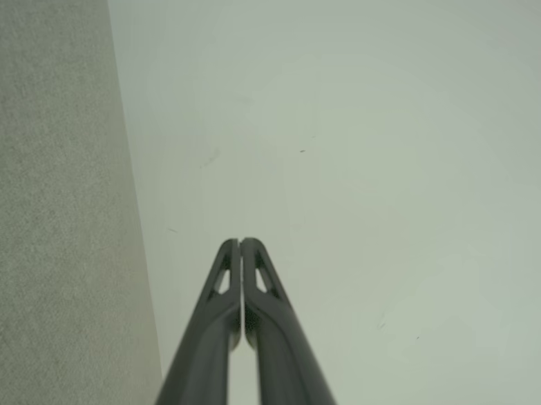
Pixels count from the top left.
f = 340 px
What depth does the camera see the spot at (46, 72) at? 16.0 centimetres
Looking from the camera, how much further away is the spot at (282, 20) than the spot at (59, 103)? 30.6 centimetres
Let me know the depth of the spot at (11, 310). 14.6 centimetres
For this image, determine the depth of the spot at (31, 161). 15.2 centimetres
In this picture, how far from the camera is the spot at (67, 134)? 18.2 centimetres
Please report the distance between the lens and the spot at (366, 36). 48.0 centimetres
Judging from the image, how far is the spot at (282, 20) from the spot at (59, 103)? 39.0 centimetres
